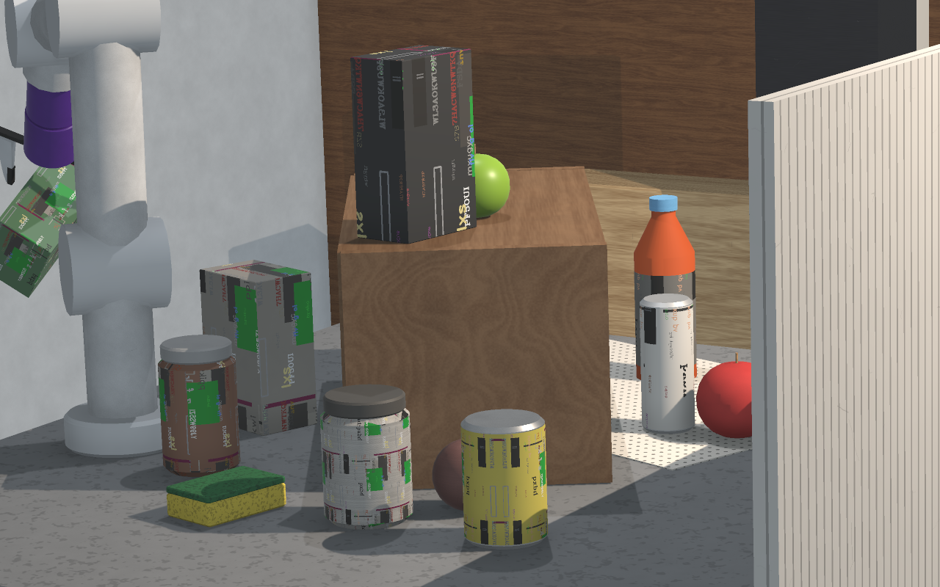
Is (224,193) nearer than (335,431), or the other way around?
(335,431)

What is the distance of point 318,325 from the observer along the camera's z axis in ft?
21.71

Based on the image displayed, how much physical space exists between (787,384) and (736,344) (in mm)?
2452

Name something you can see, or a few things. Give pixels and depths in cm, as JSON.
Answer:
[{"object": "can", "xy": [504, 478], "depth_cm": 259.1}, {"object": "box", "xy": [413, 143], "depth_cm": 278.6}]

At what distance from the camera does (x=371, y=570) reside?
2560 millimetres

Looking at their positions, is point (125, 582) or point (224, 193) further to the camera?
point (224, 193)

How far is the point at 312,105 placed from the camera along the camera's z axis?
21.416 feet

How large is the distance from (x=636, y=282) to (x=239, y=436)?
1.697 feet

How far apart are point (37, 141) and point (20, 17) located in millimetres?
191

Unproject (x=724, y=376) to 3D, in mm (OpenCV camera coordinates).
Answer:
(249, 81, 2924)

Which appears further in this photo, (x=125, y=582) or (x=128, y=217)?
(x=128, y=217)

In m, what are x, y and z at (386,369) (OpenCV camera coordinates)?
(-0.078, 0.071, 2.782)

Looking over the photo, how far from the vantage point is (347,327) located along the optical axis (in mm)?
2773

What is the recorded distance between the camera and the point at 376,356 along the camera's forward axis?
2.78 metres

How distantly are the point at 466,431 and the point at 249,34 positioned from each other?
150.91 inches

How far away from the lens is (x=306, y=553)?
2.62 meters

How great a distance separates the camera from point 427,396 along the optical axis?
2788 mm

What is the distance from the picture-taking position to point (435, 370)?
278.2cm
